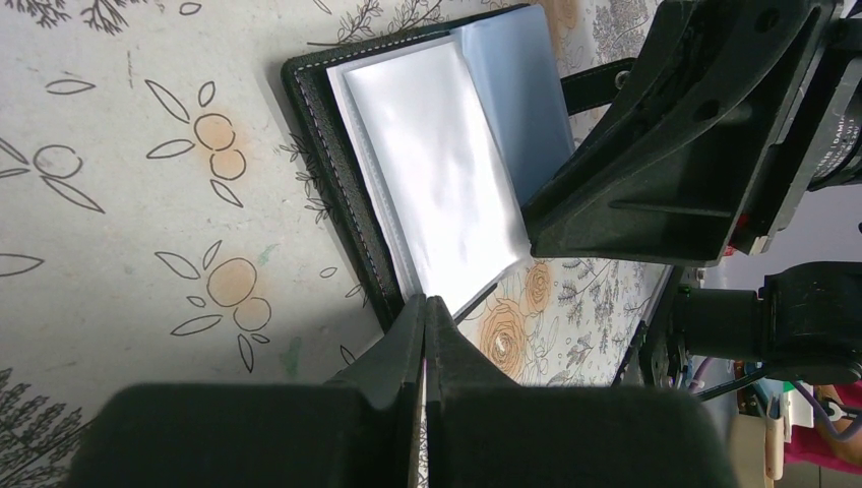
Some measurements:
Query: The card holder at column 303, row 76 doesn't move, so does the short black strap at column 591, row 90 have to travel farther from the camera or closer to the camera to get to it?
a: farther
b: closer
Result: b
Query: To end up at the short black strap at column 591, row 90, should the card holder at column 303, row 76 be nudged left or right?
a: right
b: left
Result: a
